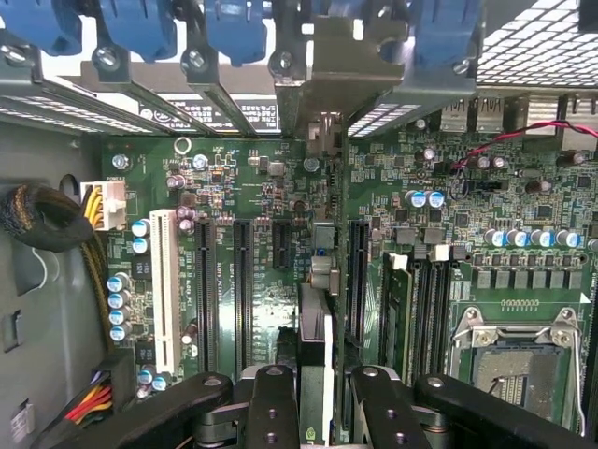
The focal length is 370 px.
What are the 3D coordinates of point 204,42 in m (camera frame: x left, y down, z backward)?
(0.021, -0.041, -0.080)

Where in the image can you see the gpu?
(315,329)

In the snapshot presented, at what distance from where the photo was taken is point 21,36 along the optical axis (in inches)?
2.90

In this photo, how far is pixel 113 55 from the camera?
0.269 ft

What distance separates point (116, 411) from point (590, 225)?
0.898 feet

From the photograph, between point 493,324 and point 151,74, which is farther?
point 493,324

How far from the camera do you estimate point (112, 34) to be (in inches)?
2.82

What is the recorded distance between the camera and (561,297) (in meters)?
0.208

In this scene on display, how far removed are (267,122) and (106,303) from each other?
133 mm

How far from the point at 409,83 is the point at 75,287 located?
0.589 feet

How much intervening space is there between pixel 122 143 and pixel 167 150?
0.023 m

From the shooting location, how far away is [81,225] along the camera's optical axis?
15.6cm

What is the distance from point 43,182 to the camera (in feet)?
0.514

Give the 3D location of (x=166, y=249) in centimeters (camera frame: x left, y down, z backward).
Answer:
(6.7, 1.0, -18.7)

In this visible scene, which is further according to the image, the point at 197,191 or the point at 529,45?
the point at 197,191

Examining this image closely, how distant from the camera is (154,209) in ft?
0.640

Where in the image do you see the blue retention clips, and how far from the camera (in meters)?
(229,24), 0.072 meters

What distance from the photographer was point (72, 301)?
180 millimetres

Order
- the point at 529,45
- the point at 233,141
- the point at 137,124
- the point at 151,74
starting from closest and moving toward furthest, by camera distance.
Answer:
1. the point at 151,74
2. the point at 529,45
3. the point at 137,124
4. the point at 233,141
